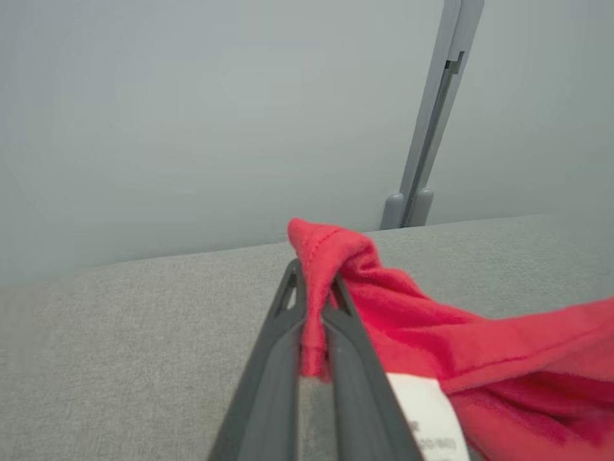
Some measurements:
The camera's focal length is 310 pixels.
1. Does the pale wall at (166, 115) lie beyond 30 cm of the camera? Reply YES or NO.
YES
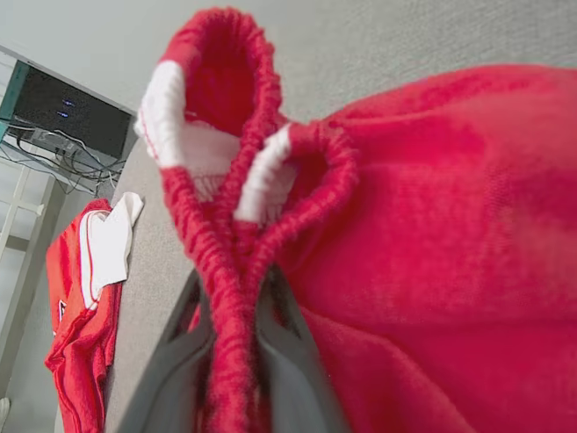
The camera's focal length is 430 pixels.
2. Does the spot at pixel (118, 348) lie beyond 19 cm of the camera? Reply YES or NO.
YES
